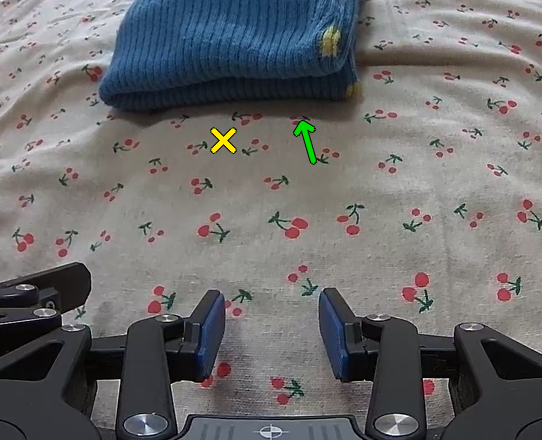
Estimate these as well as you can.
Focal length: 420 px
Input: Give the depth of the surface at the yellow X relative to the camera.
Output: Depth: 25.0cm.
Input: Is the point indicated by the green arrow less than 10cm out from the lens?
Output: No
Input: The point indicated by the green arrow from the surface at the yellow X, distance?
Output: Close to 4.7cm.
